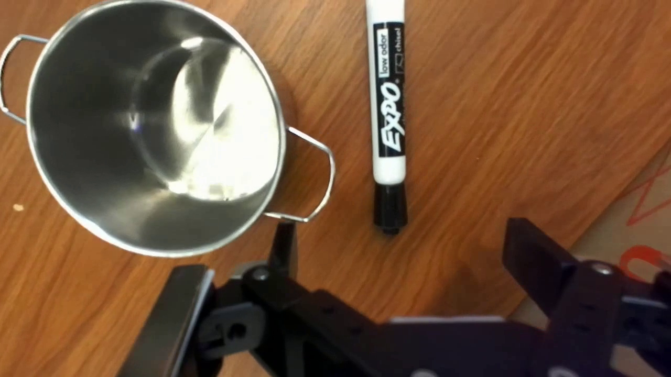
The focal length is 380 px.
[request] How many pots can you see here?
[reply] Just one.
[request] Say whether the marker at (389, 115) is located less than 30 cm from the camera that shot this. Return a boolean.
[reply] True
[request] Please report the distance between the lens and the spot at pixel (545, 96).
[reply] 20.1 cm
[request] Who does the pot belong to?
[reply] I can't tell from the photo.
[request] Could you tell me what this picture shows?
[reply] A shiny metal pot with two handles and an Expo marker sit on a wood-grain surface, with a black gripper reaching in from the bottom edge.
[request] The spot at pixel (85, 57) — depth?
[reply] 15.6 cm
